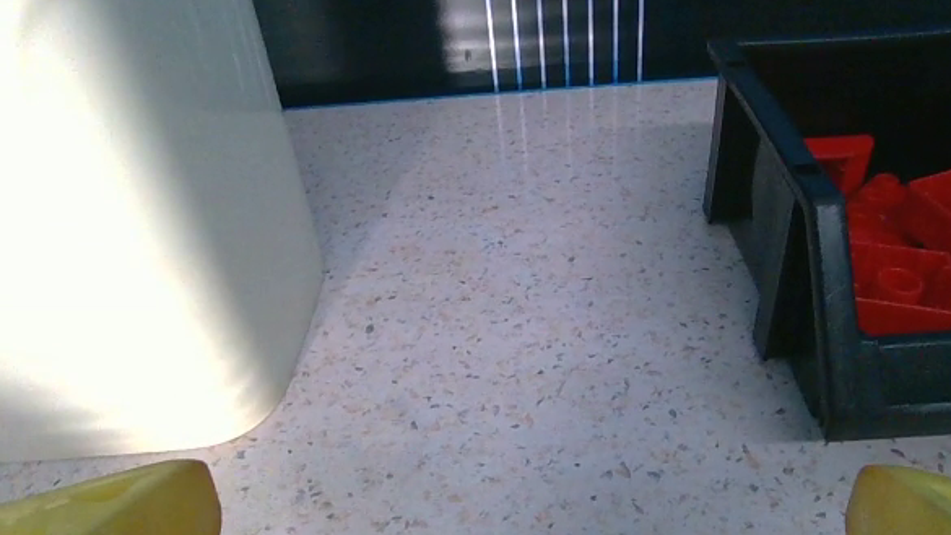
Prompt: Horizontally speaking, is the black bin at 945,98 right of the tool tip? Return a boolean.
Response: true

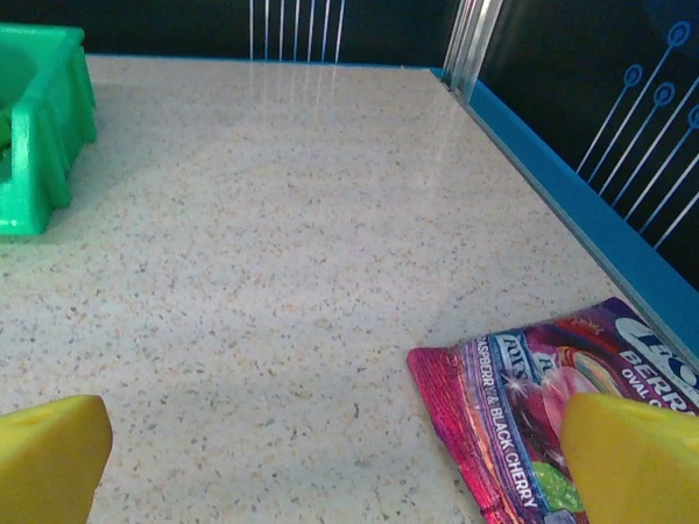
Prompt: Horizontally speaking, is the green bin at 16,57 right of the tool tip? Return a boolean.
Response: false

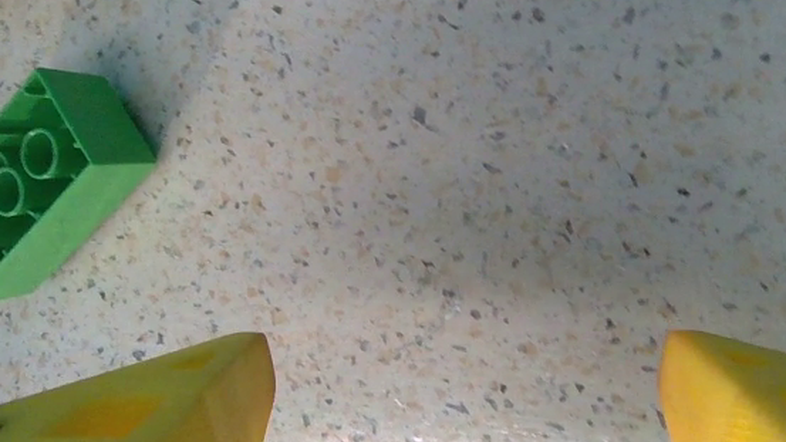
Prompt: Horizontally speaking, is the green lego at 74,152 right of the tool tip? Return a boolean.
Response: false

